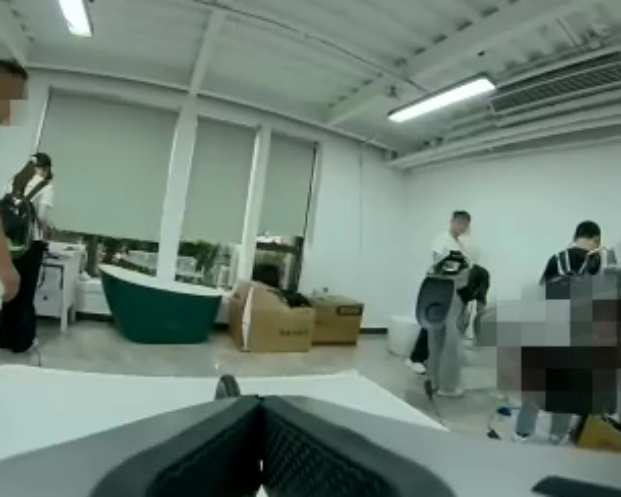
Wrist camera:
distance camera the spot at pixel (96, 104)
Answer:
roughly 259.1 centimetres
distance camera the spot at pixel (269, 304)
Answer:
roughly 276.8 centimetres
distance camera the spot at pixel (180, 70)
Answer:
roughly 272.4 centimetres
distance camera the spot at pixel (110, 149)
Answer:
roughly 272.2 centimetres
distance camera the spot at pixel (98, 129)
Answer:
roughly 263.1 centimetres
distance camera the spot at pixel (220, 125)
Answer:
roughly 328.1 centimetres
